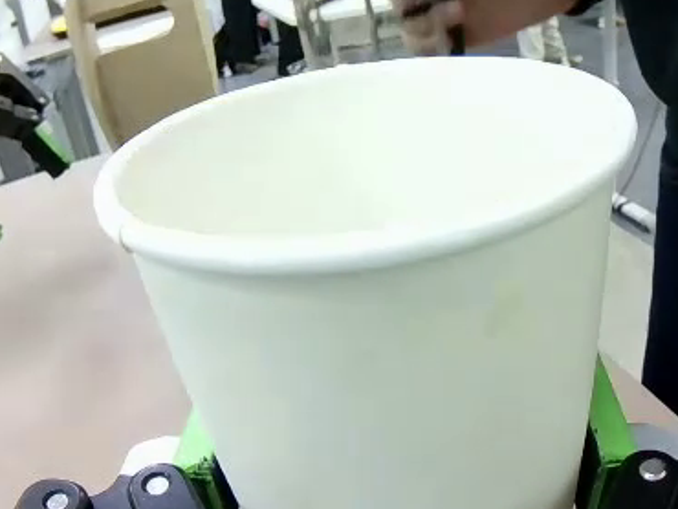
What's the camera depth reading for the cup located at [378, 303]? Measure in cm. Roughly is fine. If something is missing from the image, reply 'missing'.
~7 cm.
